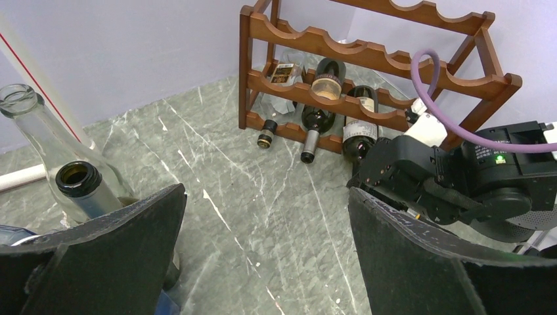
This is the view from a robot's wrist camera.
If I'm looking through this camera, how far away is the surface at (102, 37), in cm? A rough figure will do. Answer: Around 51 cm.
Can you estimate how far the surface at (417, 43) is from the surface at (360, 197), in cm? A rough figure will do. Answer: Around 79 cm.
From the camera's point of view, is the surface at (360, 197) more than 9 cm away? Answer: Yep.
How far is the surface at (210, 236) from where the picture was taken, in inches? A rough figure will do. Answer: Around 20 in.
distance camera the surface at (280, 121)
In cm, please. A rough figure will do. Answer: Around 67 cm.
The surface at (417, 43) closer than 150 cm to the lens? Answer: Yep.
